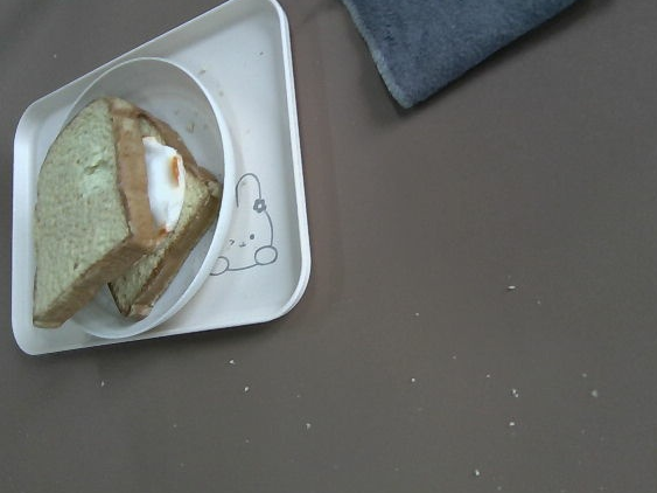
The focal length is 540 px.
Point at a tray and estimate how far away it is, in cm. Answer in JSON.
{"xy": [233, 44], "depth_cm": 38.6}
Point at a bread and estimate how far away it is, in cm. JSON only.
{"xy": [93, 226], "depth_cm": 34.8}
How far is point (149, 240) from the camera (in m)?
0.341
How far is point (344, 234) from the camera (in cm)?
32.3
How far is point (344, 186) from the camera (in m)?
0.327
